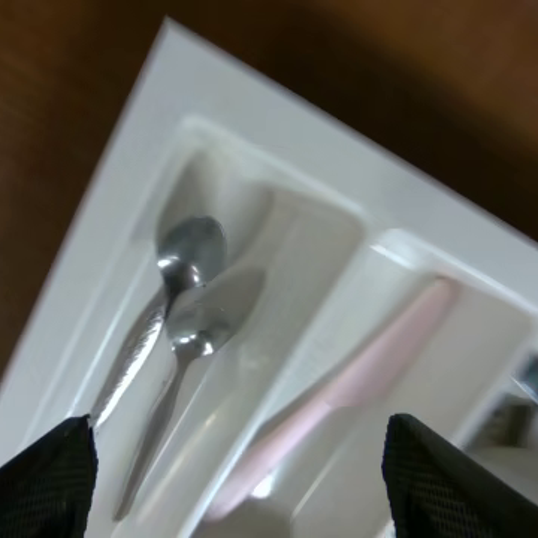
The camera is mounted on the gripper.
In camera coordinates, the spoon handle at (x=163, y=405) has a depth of 237 mm.
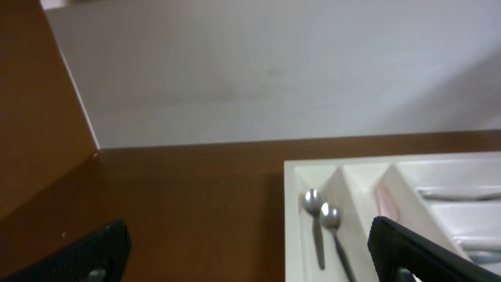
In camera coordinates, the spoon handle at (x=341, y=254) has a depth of 321 mm.
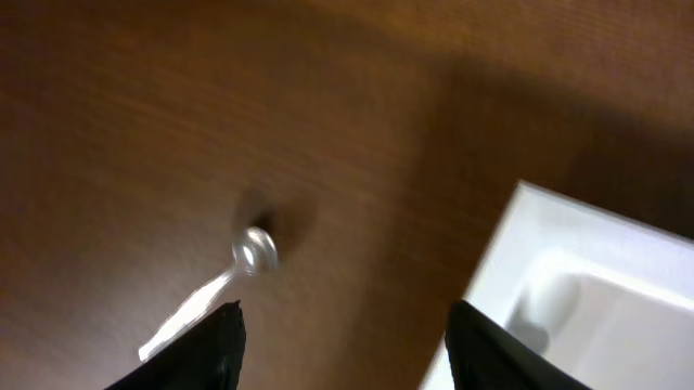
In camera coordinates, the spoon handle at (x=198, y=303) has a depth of 215 mm.
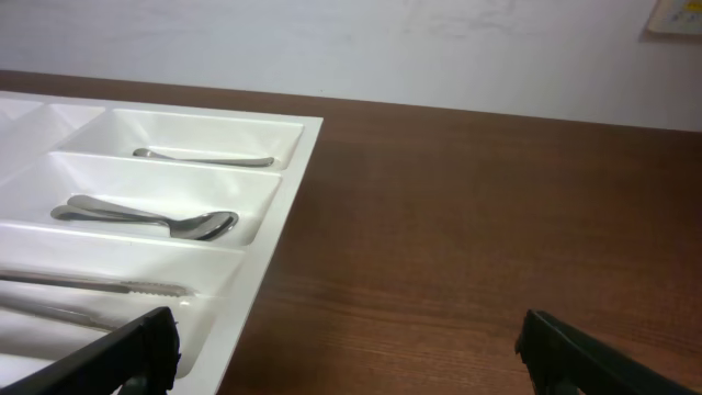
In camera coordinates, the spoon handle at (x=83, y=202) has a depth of 359 mm.
